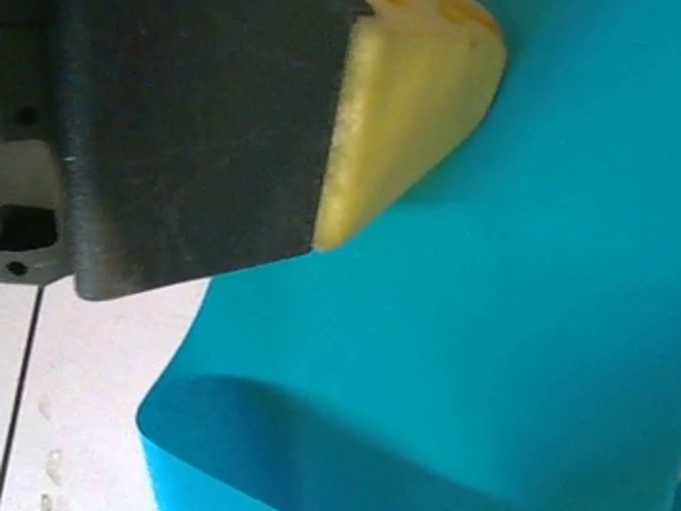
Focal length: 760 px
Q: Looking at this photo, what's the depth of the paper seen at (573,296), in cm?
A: 10.7 centimeters or so.
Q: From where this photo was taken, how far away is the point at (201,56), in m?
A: That's 0.088 meters.
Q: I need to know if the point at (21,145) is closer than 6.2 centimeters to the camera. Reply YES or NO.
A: NO.
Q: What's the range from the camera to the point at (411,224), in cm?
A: About 12.9 centimeters from the camera.
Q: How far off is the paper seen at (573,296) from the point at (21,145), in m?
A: About 0.078 meters, straight-line.
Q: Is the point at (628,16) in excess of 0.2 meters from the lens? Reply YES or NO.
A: NO.
